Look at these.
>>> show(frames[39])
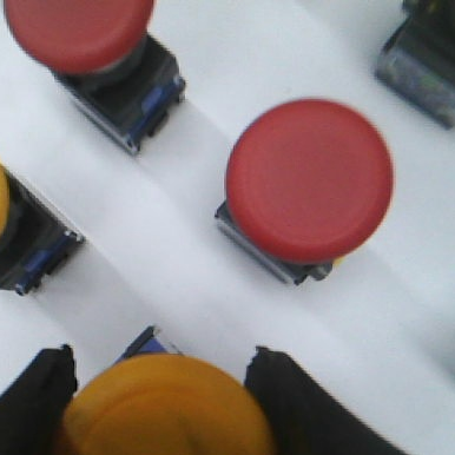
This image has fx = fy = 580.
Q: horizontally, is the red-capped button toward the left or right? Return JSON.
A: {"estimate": "right"}
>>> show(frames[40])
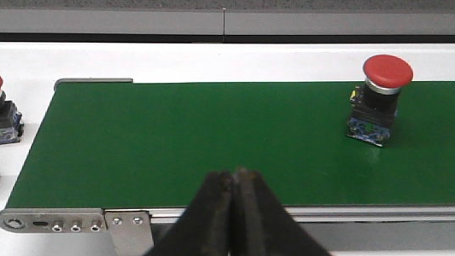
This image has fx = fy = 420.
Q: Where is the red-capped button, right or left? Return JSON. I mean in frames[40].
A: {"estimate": "right"}
